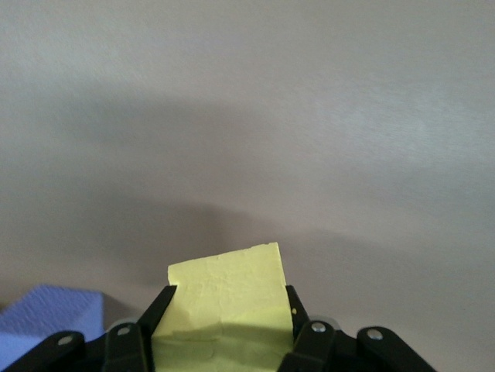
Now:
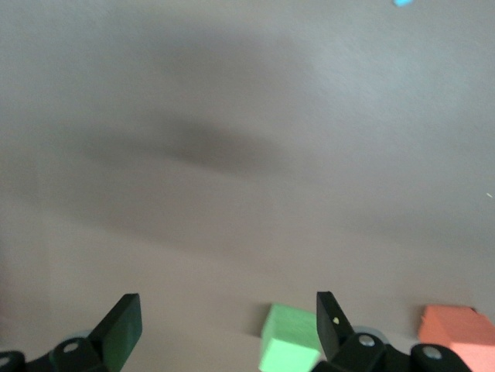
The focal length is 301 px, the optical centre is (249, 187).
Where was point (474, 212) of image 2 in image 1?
out of view
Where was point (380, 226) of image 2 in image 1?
out of view
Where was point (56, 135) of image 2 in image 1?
[270, 197]
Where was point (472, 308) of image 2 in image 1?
out of view
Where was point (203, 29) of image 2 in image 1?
out of view
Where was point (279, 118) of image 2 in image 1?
out of view
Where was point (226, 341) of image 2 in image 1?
out of view
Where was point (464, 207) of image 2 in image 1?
out of view
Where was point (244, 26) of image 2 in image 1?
out of view
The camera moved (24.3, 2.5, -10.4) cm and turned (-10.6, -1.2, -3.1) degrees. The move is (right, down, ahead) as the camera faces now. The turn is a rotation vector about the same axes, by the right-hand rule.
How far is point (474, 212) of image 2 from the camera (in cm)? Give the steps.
In image 1: out of view, so can't triangulate
Estimated depth ≈ 33.0 cm
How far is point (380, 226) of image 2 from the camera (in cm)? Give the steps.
In image 1: out of view, so can't triangulate
Estimated depth ≈ 34.8 cm
